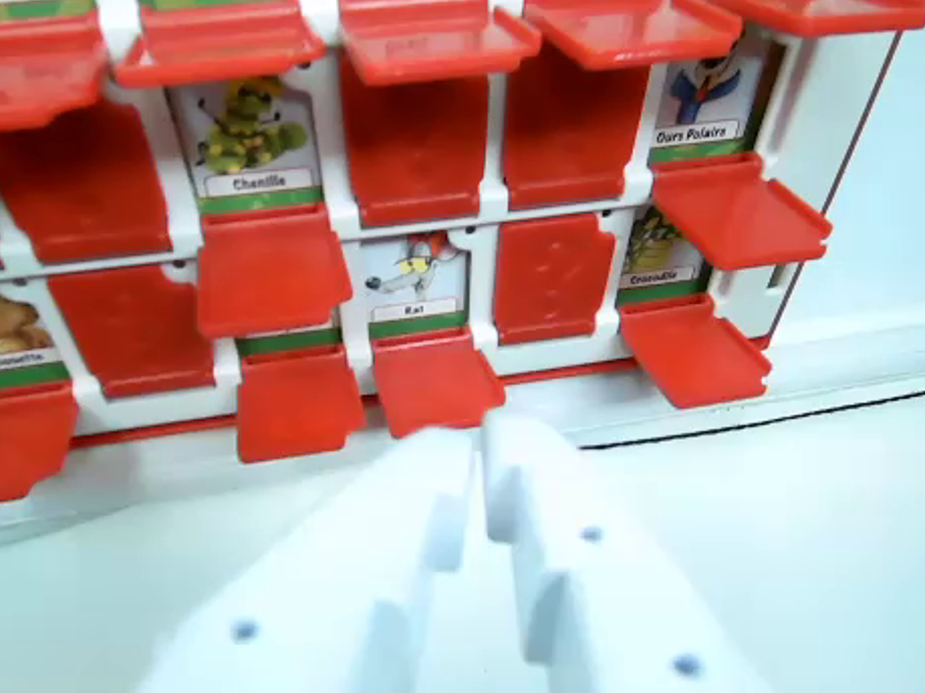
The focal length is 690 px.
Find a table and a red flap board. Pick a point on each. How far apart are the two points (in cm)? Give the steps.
Table: pixel (883, 569), depth ≈ 21.9 cm
Red flap board: pixel (420, 150), depth ≈ 13.8 cm
Difference across the image ≈ 18.2 cm
Depth difference = 21.9 − 13.8 = 8.1 cm
Total distance = √(difference across the image² + depth difference²) = √(18.2² + 8.1²) = 19.9 cm
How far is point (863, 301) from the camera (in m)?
0.21
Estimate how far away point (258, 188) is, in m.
0.14
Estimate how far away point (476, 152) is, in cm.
14.0
